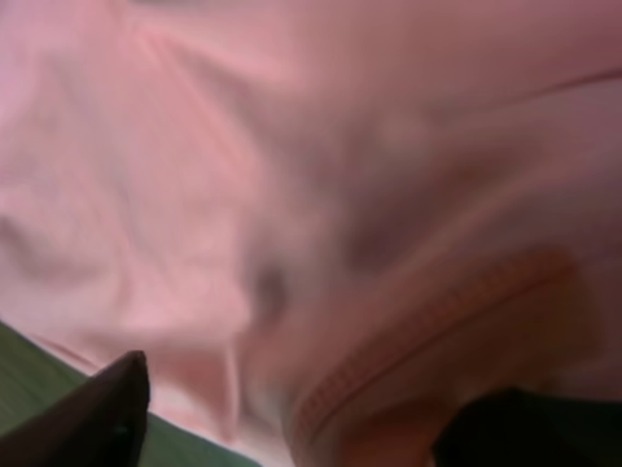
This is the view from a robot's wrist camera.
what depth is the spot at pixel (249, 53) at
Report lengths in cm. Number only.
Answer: 10.0
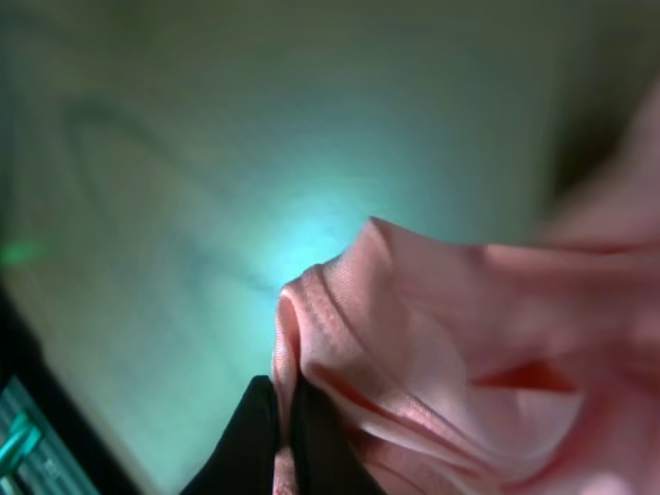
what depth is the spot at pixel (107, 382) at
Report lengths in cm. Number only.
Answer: 27.5
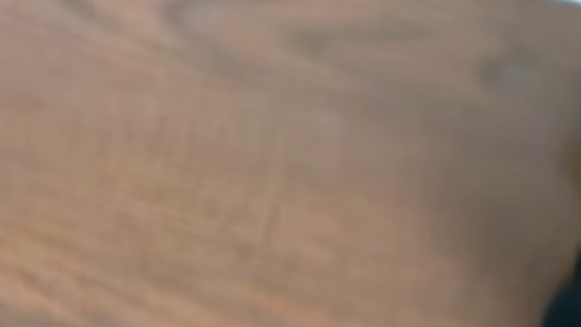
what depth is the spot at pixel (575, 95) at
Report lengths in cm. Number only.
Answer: 52.3
